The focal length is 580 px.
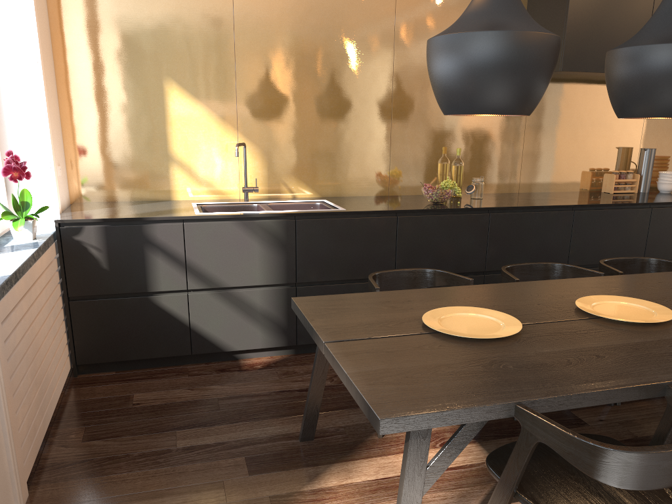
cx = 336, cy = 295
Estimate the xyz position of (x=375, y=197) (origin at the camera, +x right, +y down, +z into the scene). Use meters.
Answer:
(0.28, -0.69, 4.07)

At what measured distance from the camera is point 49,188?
3.16 metres

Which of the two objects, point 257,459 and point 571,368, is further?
point 257,459

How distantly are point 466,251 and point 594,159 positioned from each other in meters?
1.70

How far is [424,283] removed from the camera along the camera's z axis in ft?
9.84

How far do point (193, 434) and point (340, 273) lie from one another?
1.33m

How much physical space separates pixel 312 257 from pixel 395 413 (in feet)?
6.78

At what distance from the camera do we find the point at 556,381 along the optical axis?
65.3 inches

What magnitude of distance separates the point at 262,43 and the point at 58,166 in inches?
57.5

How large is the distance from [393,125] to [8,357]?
2.91 m

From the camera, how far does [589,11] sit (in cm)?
374

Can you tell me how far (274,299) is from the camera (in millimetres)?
3450

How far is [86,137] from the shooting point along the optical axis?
3.57 metres

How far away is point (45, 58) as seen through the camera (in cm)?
318

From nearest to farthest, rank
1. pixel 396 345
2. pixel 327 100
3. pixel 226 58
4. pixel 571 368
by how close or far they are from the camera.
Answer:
pixel 571 368 < pixel 396 345 < pixel 226 58 < pixel 327 100

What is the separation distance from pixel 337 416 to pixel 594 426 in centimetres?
124

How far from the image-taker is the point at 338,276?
11.5 ft

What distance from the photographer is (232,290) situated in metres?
3.38

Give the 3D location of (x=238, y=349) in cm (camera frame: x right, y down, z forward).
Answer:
(-58, 32, 347)

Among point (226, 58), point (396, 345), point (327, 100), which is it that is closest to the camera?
point (396, 345)

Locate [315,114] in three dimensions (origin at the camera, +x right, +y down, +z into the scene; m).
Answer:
(-0.14, -1.22, 3.91)

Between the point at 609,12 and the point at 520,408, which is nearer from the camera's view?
the point at 520,408
